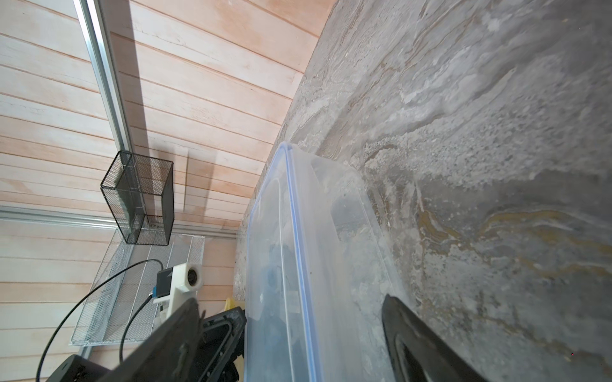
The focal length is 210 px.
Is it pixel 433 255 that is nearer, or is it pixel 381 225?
pixel 433 255

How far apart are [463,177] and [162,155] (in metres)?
0.74

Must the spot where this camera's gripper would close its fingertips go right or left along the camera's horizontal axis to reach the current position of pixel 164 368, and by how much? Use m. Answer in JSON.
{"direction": "left", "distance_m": 0.044}

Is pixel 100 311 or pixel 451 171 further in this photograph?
pixel 100 311

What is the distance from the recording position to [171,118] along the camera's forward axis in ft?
1.86

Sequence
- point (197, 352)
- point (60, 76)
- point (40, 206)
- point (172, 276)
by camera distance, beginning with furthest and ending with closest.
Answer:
1. point (40, 206)
2. point (60, 76)
3. point (172, 276)
4. point (197, 352)

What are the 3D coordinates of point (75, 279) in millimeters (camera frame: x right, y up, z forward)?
(-788, -308, 773)

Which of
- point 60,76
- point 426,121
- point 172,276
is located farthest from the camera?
point 60,76

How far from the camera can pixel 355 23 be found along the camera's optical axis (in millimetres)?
284

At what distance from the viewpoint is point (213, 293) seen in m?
0.86

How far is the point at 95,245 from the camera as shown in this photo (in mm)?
838

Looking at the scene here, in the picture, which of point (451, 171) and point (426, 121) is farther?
point (426, 121)

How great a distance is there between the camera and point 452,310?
0.13 metres

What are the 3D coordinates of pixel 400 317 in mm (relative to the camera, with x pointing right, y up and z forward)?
(40, -44, 79)

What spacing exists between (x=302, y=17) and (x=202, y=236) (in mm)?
783

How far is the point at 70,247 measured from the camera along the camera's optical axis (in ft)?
2.65

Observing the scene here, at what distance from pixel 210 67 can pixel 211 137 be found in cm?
19.1

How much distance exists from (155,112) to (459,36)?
0.62 meters

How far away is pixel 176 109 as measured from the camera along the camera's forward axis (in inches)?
21.57

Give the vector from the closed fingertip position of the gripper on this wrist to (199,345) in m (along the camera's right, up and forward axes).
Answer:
(-0.089, -0.086, 0.105)

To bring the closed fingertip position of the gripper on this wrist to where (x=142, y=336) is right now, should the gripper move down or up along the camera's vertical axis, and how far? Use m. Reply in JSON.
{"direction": "down", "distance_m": 0.389}

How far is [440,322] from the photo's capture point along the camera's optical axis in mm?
136

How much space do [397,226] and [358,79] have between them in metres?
0.17

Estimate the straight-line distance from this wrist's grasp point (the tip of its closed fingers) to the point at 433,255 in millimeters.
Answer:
108

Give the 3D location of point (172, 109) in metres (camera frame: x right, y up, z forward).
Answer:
(-0.308, 0.189, 0.546)

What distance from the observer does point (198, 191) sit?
0.81 meters

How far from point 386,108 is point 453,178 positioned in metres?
0.10
